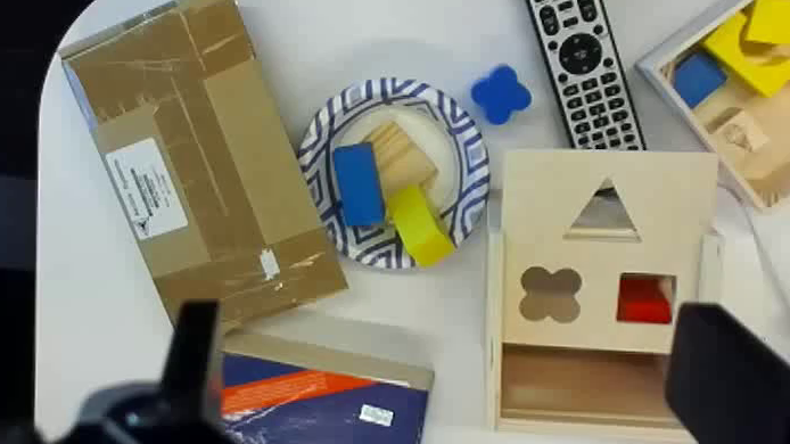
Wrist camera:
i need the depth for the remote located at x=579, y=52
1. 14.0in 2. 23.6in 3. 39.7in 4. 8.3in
2.
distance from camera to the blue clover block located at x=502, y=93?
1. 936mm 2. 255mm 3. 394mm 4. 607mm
4.
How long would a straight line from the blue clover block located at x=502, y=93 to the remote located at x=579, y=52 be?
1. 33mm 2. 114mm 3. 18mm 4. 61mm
4.
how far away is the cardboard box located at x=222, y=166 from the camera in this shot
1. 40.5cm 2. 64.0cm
2.
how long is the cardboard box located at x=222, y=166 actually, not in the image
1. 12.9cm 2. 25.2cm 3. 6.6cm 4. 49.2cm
2.
